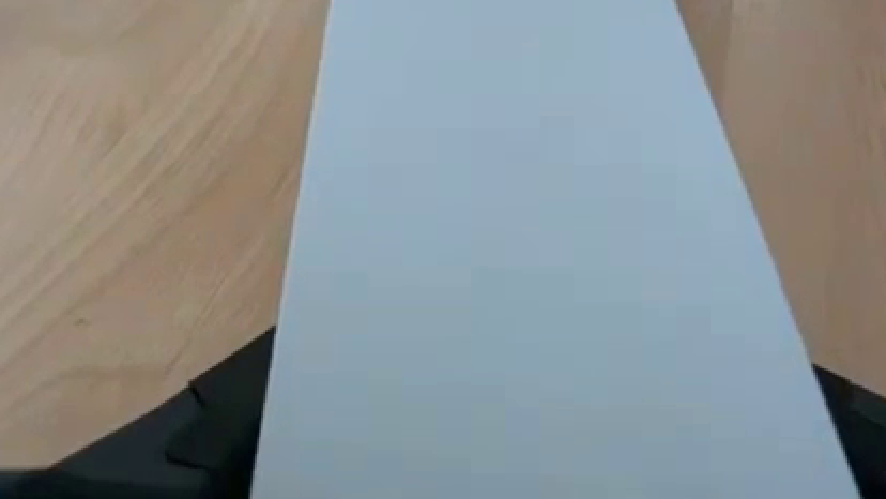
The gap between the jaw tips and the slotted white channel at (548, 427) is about 4.4cm.
